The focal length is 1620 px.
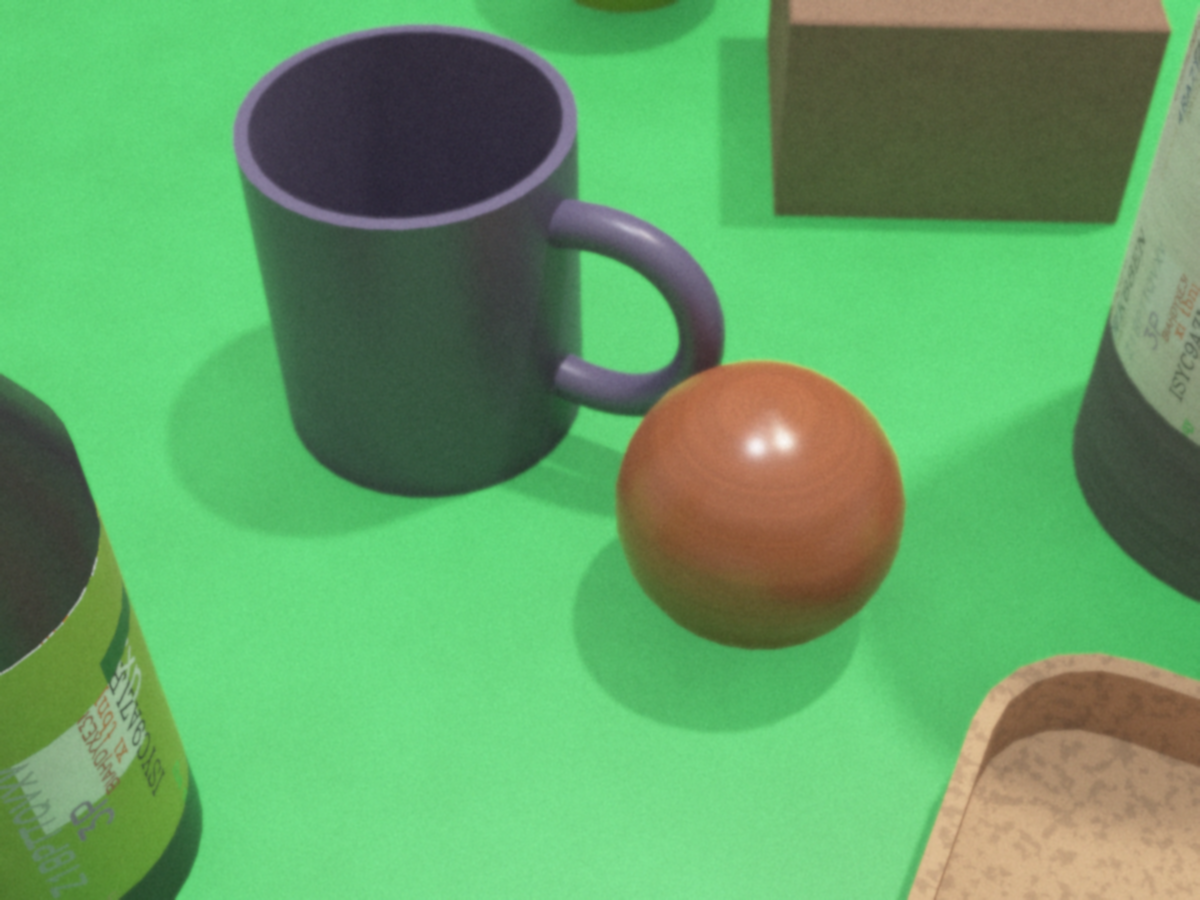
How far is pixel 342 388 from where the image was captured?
33.8 cm

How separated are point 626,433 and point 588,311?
42mm

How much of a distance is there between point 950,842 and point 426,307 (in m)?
0.139

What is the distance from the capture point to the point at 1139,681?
11.73 inches

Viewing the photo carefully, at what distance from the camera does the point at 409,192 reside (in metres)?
0.379

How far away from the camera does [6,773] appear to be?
0.790 ft

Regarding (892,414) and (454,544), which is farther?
(892,414)

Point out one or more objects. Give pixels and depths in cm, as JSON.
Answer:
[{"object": "box", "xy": [960, 107], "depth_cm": 39.6}]

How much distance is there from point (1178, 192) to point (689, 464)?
10.2cm

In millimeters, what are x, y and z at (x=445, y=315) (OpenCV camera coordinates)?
(-30, -27, 320)

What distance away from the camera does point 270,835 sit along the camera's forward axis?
302mm

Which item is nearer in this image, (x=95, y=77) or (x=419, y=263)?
(x=419, y=263)

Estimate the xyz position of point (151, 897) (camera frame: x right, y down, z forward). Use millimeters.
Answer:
(-79, 79, 286)

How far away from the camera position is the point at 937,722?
0.318 meters

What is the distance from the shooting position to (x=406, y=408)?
0.338 m

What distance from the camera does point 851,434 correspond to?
300mm

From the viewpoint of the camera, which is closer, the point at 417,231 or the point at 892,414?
the point at 417,231

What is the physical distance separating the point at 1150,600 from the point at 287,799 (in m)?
0.180
